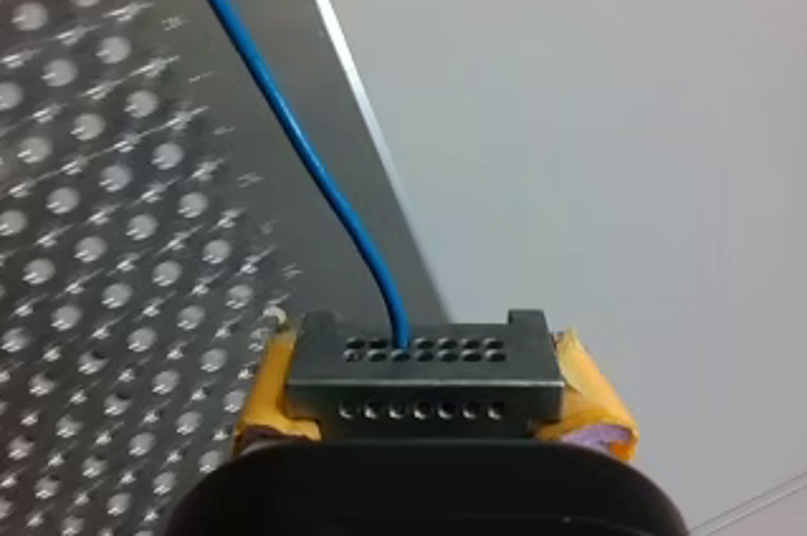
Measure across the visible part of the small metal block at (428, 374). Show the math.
Physical size ≈ 4.0 cm
Edges: (289, 377), (557, 373)
Apparent size = √((557 - 289)² + (377 - 373)²) = 268 px
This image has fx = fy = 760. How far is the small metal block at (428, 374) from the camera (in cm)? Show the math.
Distance from the camera = focal length · physical size / apparent size = 760 · 4.0 / 268 = 11.3 cm
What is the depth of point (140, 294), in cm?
29.1
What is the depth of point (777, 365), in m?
0.382
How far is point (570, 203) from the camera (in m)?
0.332
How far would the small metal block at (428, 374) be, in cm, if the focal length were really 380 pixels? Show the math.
Distance from the camera = focal length · physical size / apparent size = 380 · 4.0 / 268 = 5.7 cm
